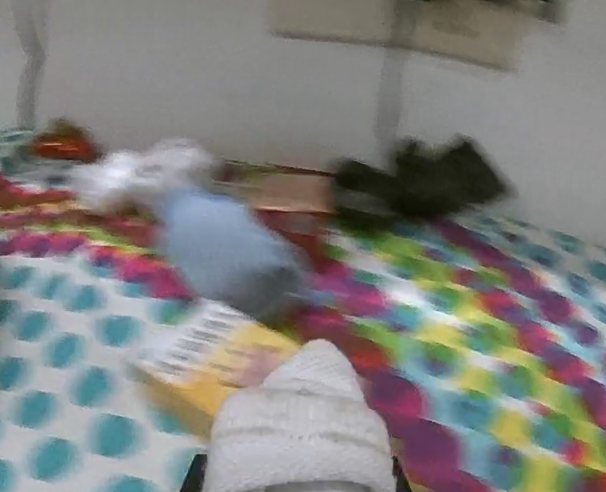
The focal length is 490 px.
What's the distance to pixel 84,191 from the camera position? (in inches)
around 12.9 inches
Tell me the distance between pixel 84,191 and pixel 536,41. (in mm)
around 332 millimetres
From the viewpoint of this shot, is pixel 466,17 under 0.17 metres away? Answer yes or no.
no
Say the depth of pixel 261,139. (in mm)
around 378 millimetres
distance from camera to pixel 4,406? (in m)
around 0.210 metres
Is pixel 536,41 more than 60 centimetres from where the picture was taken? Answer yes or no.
no
